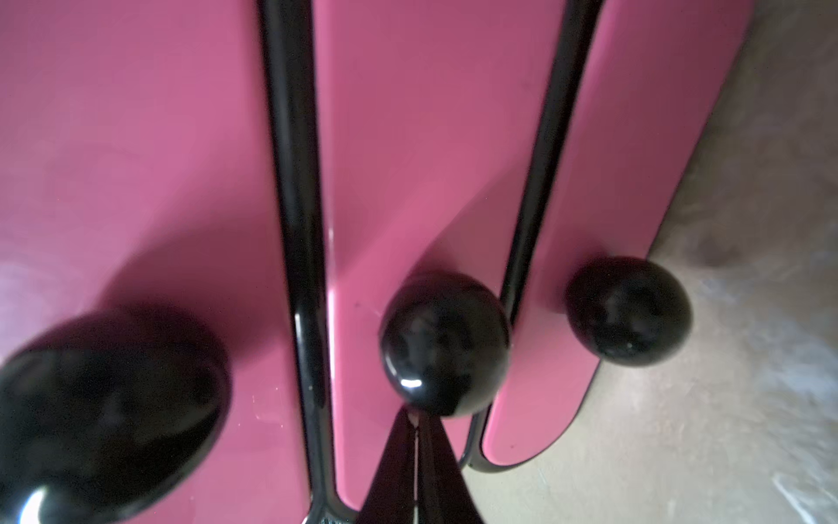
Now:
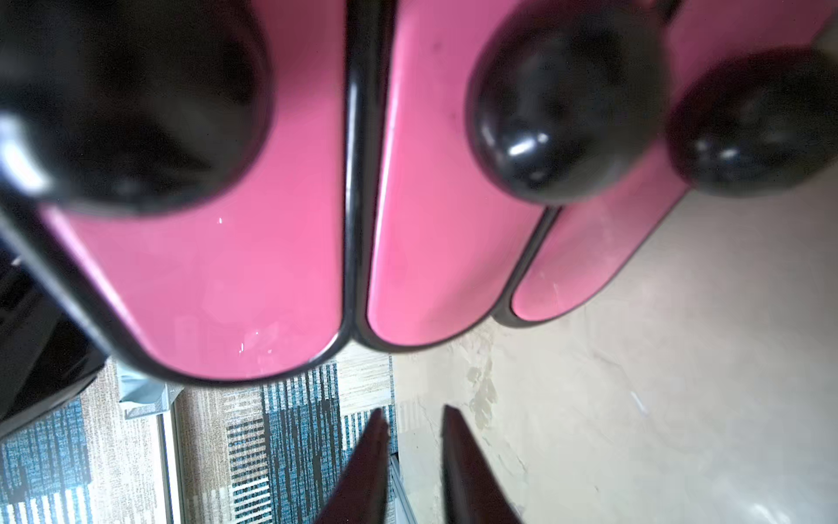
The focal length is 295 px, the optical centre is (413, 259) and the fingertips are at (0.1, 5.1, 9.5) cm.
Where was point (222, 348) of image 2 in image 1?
[237, 475]
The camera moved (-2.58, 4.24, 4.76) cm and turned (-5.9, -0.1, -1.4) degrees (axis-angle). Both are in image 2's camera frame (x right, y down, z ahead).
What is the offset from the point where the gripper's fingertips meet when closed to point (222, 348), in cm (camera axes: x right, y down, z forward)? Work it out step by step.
Match in image 1: (237, 475)
Lens distortion: small, but non-square pixels can throw off triangulation
Estimated depth ≈ 7.9 cm
Right of the camera ≈ -5.1 cm
Down from the camera ≈ 2.2 cm
Offset = (right, down, depth) - fingertips = (-5.1, 2.2, 7.9) - (0.1, 5.1, 9.5) = (-5.2, -2.9, -1.6) cm
Between the fingers? no
